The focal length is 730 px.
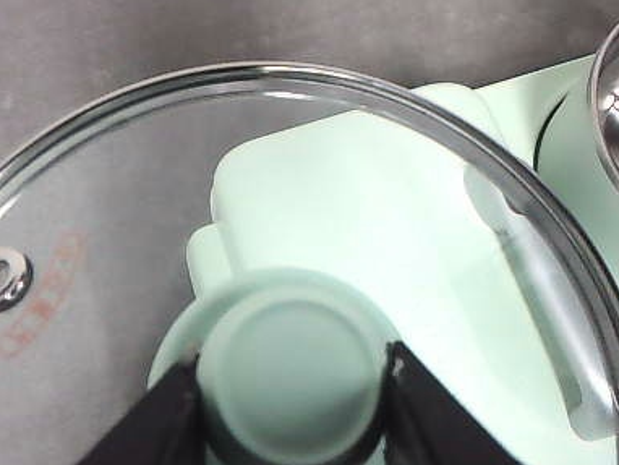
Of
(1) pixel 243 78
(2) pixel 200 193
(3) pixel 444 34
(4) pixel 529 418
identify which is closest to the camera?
(1) pixel 243 78

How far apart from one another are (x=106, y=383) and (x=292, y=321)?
335mm

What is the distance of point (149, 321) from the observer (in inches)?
17.20

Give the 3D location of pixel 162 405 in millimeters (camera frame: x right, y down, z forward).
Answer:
(-20, 23, 99)

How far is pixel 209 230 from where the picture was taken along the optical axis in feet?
1.309

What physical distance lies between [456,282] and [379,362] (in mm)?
278

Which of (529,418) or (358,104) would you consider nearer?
(358,104)

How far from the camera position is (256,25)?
529 mm

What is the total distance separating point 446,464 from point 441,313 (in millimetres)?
295

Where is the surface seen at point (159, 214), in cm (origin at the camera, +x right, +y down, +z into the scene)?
(-8.9, -1.1, 43.5)

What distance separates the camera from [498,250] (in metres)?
0.387

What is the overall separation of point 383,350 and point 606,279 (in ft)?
0.272

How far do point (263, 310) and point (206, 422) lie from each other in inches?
0.69

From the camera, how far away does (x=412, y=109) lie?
0.590ft

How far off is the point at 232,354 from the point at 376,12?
469 mm

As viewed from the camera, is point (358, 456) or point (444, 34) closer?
point (358, 456)

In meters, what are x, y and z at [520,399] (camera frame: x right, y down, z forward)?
(0.102, 0.080, 0.363)

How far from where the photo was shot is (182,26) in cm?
52.6

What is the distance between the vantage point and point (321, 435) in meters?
0.102

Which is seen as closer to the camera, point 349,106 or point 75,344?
point 349,106

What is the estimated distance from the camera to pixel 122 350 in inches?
16.74

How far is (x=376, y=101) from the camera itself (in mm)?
180

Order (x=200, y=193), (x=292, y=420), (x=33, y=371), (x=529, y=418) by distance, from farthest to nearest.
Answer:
(x=200, y=193), (x=33, y=371), (x=529, y=418), (x=292, y=420)
